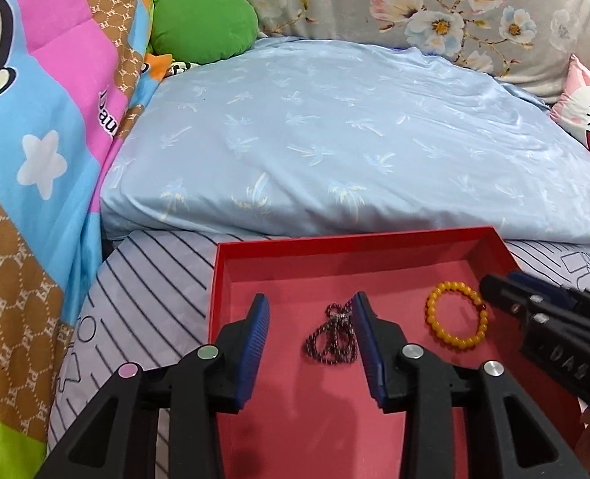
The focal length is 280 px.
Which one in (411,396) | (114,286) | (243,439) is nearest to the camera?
(411,396)

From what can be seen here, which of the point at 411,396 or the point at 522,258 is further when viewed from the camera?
the point at 522,258

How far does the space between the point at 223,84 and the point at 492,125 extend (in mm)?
536

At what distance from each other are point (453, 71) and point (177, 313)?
981mm

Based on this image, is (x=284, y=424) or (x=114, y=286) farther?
(x=114, y=286)

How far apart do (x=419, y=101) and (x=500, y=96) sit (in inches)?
18.77

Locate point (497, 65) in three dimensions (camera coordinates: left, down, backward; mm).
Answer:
(-762, -655, -683)

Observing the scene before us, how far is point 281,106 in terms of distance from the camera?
14.85 inches

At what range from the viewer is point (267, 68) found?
1.752 ft

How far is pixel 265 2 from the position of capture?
2.085 feet

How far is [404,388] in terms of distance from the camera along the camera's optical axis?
65 mm

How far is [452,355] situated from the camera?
0.580 ft

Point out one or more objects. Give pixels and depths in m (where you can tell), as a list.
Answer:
- red tray (354,252): 0.209 m
- yellow bead bracelet (456,317)
- dark bead necklace (332,337)

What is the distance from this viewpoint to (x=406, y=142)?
12.78 inches

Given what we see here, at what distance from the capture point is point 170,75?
51.8 centimetres

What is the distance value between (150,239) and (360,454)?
26.1 cm

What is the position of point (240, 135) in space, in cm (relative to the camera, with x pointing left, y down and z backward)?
(6.7, -12.5, -31.2)

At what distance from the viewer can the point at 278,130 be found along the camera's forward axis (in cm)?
32.3
